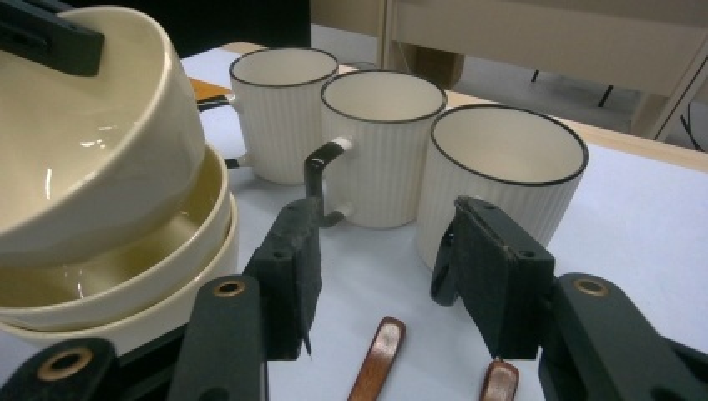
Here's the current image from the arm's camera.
| estimated depth of the spot at pixel (488, 114) | 24.0 cm. |
| more distant: the spot at pixel (288, 60) or the spot at pixel (366, 263) | The spot at pixel (288, 60). |
| the spot at pixel (460, 84) camera range | 217.5 cm. |
| camera-to-spot at pixel (329, 141) distance | 22.9 cm. |
| 3D distance between the spot at pixel (329, 141) and the spot at pixel (488, 114) | 10.7 cm. |
| straight-line distance the spot at pixel (288, 60) to the spot at pixel (306, 30) | 134.2 cm. |
